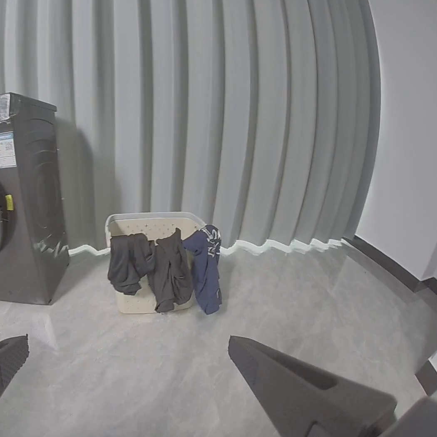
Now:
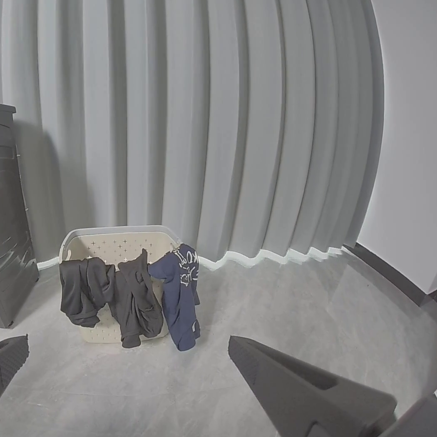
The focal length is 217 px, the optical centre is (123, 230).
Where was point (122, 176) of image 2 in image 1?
[148, 171]
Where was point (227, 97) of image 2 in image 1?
[240, 103]
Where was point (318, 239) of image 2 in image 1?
[319, 231]
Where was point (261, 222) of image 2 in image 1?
[268, 214]
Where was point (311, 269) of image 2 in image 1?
[313, 257]
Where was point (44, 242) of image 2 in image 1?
[75, 231]
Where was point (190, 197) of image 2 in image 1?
[207, 190]
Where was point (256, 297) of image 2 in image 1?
[265, 278]
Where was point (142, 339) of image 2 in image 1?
[174, 306]
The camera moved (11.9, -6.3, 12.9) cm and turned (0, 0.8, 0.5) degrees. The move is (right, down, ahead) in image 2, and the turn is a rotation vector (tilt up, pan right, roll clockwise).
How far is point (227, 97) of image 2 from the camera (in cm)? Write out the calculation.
In image 1: (240, 103)
Lens distortion: too large to triangulate
Depth by eye ≈ 84.2 cm
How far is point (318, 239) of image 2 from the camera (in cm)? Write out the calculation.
In image 1: (319, 231)
Lens distortion: too large to triangulate
Depth by eye ≈ 114.2 cm
